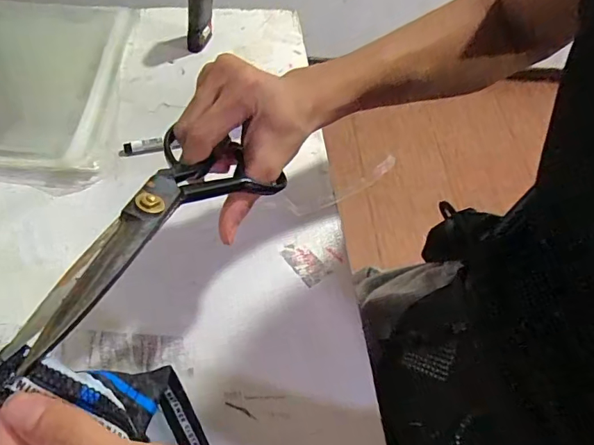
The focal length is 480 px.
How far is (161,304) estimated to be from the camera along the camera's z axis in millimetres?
380

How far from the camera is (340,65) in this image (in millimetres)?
389

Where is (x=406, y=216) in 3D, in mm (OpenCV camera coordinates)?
(346, -13, 1702)

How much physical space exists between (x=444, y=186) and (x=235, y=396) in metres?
1.484

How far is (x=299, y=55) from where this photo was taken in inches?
23.41

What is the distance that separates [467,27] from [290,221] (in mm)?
204

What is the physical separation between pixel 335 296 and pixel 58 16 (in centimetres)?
47.0

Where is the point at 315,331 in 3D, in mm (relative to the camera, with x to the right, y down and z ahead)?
(12, 89, 391)

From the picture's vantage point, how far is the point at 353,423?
354mm

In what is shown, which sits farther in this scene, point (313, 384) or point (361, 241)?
point (361, 241)

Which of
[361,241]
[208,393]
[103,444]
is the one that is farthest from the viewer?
[361,241]

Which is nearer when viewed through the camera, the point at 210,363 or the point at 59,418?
the point at 59,418

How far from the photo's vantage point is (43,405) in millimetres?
149

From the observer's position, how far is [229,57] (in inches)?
12.23

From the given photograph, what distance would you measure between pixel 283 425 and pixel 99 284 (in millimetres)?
208

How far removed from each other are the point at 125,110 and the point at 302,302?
27.4cm

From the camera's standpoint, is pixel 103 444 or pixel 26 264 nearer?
pixel 103 444

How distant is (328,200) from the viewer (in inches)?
18.70

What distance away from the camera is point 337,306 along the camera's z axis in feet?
1.336

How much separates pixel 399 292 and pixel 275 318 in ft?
0.392

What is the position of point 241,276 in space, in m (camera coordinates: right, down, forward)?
(-0.049, 0.048, 0.408)

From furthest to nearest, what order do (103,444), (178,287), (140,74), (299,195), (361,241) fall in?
(361,241)
(140,74)
(299,195)
(178,287)
(103,444)

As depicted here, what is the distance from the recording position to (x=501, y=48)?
16.93 inches
